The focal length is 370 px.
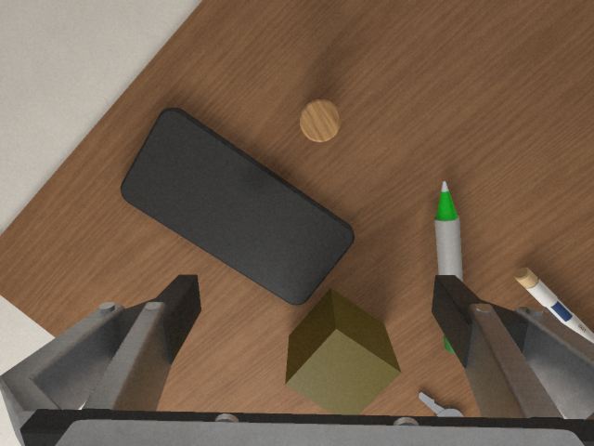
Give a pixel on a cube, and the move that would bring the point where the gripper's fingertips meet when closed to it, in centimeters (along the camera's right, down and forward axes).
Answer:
(340, 356), offset (2.0, 5.6, 8.5)

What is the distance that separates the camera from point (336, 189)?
0.251m

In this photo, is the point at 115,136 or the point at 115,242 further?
the point at 115,242

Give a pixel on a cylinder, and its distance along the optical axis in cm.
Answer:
(320, 120), 19.3 cm

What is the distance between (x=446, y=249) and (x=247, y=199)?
138 mm

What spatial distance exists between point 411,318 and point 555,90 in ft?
0.588

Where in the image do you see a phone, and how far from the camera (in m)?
(235, 207), 0.248 m

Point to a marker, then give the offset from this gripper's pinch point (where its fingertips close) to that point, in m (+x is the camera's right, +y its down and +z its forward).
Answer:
[448, 241], offset (0.094, -0.016, 0.100)

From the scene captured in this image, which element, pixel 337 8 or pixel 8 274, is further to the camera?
pixel 8 274

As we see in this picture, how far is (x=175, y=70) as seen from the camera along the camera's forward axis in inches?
9.07

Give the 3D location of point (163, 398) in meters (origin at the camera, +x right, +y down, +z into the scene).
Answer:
(-0.113, 0.148, 0.310)

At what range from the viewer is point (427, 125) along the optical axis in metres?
0.237

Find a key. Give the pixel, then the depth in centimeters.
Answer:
(438,407), 30.2 centimeters

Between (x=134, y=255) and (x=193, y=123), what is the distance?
0.361 feet

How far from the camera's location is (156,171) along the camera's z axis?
0.794ft

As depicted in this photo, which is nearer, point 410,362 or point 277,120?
point 277,120

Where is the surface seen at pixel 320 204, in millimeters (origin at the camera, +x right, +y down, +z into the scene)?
(16, -12, 252)

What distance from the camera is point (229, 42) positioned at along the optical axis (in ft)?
0.737

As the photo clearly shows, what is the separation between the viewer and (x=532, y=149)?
240mm

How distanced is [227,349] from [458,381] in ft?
0.619

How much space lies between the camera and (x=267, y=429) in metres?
0.064

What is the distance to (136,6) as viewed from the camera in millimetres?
221
